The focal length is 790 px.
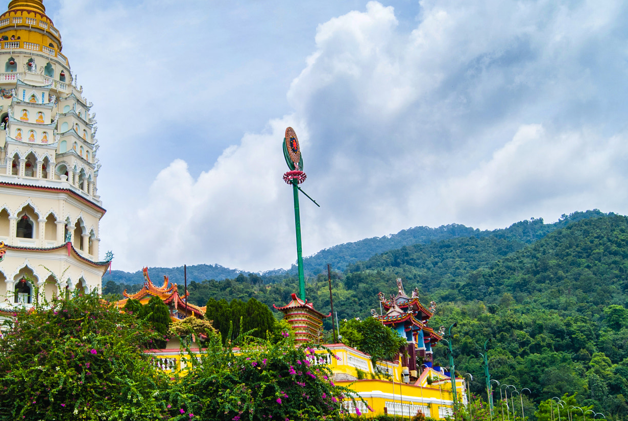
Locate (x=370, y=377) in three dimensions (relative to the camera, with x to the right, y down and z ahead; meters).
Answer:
(2.27, 6.74, 31.88)

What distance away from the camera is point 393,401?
28.7m

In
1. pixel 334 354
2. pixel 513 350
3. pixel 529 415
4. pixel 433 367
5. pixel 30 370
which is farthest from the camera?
pixel 513 350

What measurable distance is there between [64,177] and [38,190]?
2.37m

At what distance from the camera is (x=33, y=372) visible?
21052 millimetres

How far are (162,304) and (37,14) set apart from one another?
23129mm

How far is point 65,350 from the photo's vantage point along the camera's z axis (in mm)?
21582

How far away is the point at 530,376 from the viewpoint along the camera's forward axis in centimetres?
7418

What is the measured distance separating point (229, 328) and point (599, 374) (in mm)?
49979

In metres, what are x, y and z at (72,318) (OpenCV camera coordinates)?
(-7.23, 3.22, 23.04)

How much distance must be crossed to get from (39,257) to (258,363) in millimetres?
22316

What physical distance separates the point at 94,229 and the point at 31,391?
79.9ft

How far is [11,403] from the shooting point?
842 inches

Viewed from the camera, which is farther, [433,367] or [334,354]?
[433,367]

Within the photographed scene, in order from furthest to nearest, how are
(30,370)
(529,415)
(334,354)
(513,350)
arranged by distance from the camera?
1. (513,350)
2. (529,415)
3. (334,354)
4. (30,370)

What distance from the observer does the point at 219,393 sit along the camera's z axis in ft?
70.1

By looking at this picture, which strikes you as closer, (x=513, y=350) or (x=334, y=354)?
(x=334, y=354)

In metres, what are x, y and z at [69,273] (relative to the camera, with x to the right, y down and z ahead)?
(-12.87, 3.29, 40.57)

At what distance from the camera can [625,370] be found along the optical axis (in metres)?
74.7

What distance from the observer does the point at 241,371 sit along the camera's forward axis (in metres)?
21.8

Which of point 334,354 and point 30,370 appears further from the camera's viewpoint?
point 334,354

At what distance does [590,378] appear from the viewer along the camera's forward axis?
7129 centimetres

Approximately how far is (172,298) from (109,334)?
54.8ft
